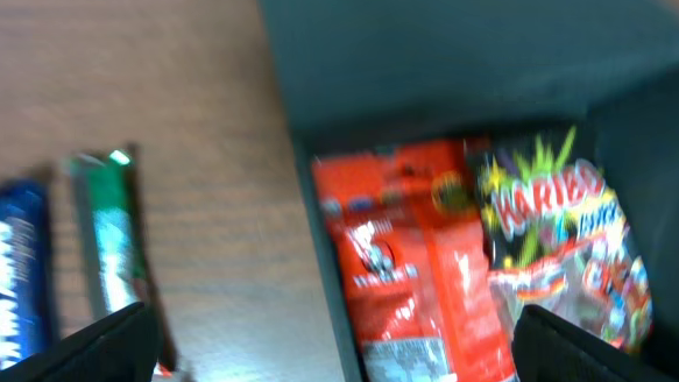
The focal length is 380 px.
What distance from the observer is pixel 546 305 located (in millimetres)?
202

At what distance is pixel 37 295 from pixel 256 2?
0.714 ft

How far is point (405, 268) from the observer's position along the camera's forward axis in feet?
0.66

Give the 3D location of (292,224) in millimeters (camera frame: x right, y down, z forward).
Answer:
(-29, 20, 233)

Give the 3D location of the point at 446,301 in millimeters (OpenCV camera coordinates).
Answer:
(56, 57, 198)

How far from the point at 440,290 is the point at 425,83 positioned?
10.5 cm

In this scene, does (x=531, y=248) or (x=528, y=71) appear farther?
(x=531, y=248)

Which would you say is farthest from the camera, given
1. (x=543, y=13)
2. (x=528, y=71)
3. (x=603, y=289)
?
(x=603, y=289)

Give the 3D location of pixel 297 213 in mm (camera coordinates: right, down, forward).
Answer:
(-26, 14, 234)

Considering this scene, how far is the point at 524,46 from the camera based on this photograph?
181mm

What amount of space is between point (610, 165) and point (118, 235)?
29.7cm

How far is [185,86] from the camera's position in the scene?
0.23 meters

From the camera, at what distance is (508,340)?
0.20 m

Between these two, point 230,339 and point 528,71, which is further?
point 230,339

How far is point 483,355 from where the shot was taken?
7.78 inches

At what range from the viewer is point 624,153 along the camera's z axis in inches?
8.98

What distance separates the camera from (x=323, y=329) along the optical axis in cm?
23.0

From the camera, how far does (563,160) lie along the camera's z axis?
0.743 feet

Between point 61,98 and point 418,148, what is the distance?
0.22 m

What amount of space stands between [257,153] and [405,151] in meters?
0.09

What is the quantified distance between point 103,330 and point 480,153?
188mm

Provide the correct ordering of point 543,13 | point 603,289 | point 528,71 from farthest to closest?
point 603,289, point 543,13, point 528,71

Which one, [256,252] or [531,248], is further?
[256,252]
